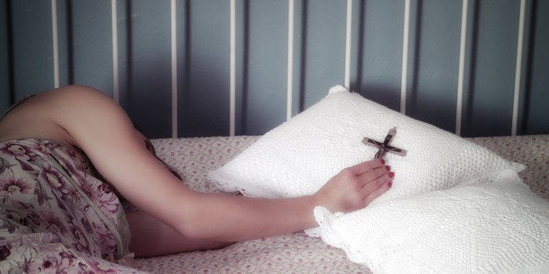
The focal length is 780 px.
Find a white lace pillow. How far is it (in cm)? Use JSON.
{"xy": [344, 148], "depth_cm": 130.3}
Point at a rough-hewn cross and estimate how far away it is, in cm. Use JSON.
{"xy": [385, 145], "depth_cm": 128.6}
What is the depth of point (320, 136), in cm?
132.9
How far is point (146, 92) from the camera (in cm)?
160.6
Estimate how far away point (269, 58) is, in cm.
162.2
